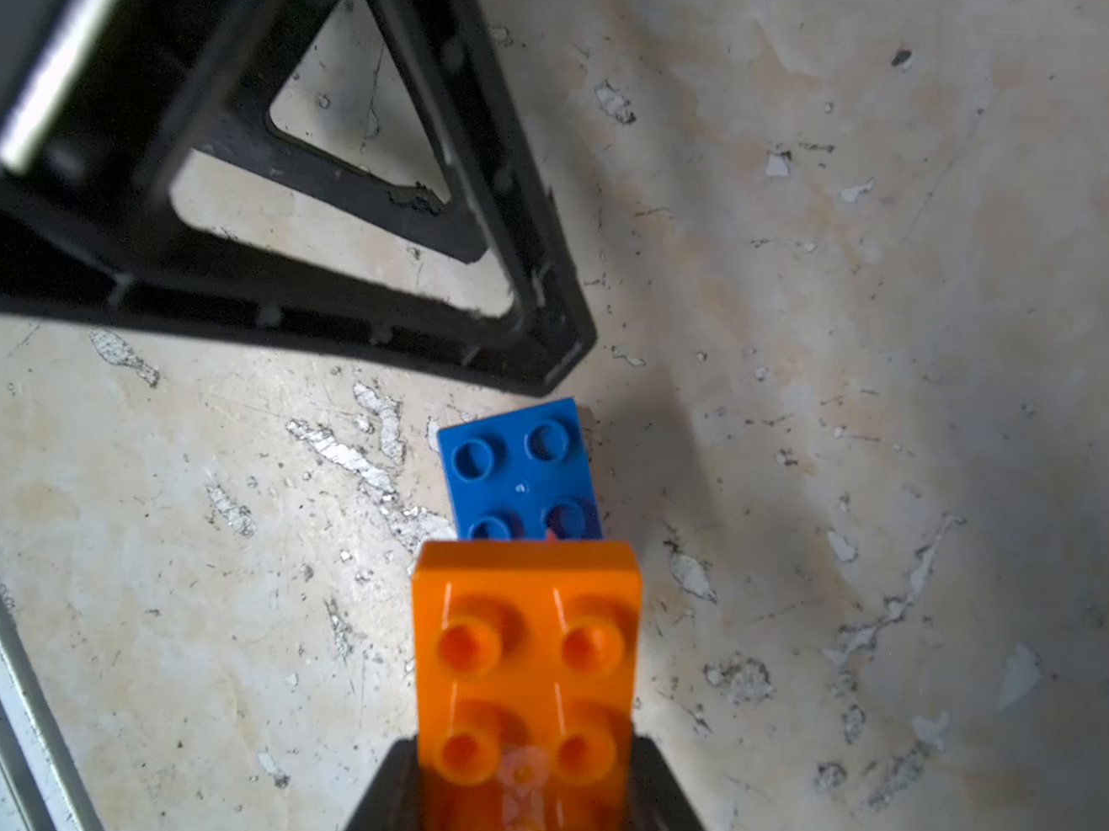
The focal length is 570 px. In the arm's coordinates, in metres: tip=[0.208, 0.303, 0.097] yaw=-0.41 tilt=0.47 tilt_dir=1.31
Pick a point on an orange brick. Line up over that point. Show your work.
Orange brick: at (530, 647)
Where the gripper would land: (506, 771)
Offset right in the picture ≈ 0.004 m
Offset up in the picture ≈ 0.026 m
Picture right, in the arm's axes = (cos(yaw), sin(yaw)) = (cos(-0.41), sin(-0.41)) = (0.917, -0.399)
Picture up, in the arm's axes = (-sin(yaw), cos(yaw)) = (0.399, 0.917)
Move = offset right × picture right + offset up × picture up = 0.004 × (0.917, -0.399) + 0.026 × (0.399, 0.917) = (0.014, 0.022) m
Goal = tip + move = (0.208, 0.303) + (0.014, 0.022) = (0.222, 0.325) m
Distance to move = √(0.014² + 0.022²) = 0.026 m
Lined up already (within 0.02 m)? 0.026 ≥ 0.02, so no
